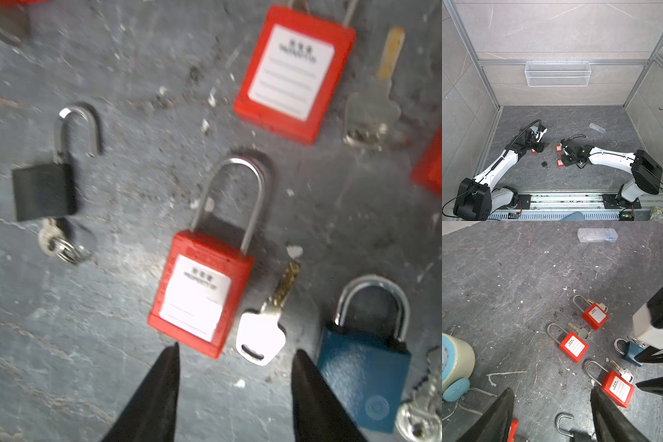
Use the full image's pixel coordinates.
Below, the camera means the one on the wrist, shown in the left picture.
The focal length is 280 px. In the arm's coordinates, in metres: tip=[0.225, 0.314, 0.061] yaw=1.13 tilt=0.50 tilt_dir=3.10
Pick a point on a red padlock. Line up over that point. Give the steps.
Red padlock: at (200, 292)
Spot straight below the gripper: (253, 302)
Gap right in the image ≈ -0.022 m
Gap up in the image ≈ 0.009 m
Image right, in the arm's axes = (cos(yaw), sin(yaw)) = (cos(1.13), sin(1.13)) = (0.427, 0.904)
Image up, in the arm's axes = (-sin(yaw), cos(yaw)) = (-0.904, 0.427)
Move = gap right × image right + gap up × image up = -0.022 × (0.427, 0.904) + 0.009 × (-0.904, 0.427) = (-0.018, -0.016) m
Goal = tip + move = (0.225, 0.314) + (-0.018, -0.016) = (0.207, 0.298) m
Distance to move = √((-0.018)² + (-0.016)²) = 0.024 m
Lined up before the move (within 0.02 m)? 0.024 ≥ 0.02, so no
